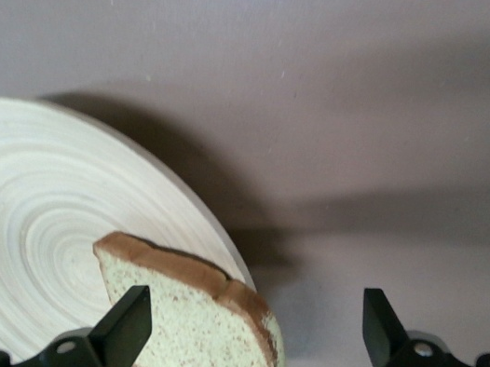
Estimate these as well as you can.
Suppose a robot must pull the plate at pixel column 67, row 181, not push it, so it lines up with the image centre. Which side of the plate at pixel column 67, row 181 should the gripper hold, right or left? Right
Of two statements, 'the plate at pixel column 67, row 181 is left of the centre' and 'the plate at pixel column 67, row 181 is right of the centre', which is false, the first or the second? The second
